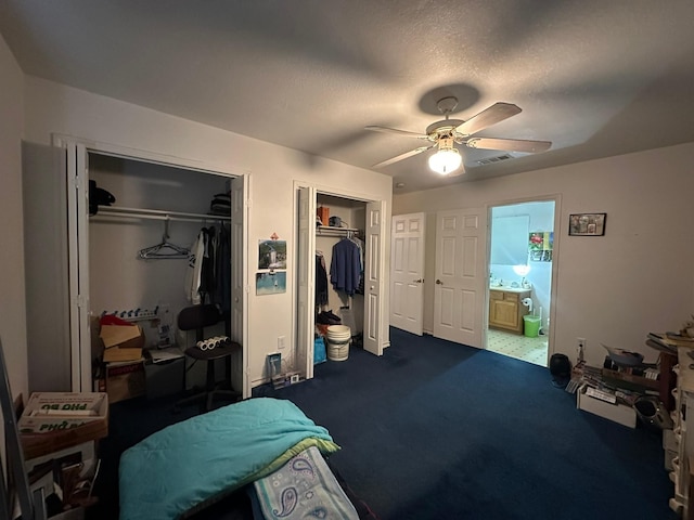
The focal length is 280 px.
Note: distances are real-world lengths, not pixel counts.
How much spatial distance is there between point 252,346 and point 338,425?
117 centimetres

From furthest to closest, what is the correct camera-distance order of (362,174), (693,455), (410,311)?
1. (410,311)
2. (362,174)
3. (693,455)

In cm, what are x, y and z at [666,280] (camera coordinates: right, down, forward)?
(310, 19, 275)

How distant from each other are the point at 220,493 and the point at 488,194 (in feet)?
14.0

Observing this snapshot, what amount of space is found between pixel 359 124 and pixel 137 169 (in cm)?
228

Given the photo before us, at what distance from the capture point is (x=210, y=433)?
139cm

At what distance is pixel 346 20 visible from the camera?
1290 millimetres

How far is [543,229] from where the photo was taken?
16.4 feet

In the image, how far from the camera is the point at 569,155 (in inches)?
118

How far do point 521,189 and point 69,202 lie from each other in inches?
178

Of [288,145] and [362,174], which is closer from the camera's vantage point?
[288,145]

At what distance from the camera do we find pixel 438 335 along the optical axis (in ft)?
15.2

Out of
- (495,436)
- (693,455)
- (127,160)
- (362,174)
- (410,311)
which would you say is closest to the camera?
(693,455)

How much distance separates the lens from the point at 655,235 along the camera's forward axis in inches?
110

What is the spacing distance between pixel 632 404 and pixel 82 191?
4442 mm

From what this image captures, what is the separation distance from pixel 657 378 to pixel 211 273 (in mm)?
4141

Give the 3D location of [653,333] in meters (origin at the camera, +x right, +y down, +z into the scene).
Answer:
(3.01, 0.72, 2.79)

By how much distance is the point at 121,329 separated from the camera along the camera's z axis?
8.41ft

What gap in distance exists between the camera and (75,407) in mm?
1651

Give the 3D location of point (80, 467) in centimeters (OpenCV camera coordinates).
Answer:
(-143, 112, 153)

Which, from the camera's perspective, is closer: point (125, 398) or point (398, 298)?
point (125, 398)

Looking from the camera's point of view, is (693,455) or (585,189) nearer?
(693,455)

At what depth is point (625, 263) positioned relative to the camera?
2.97 m
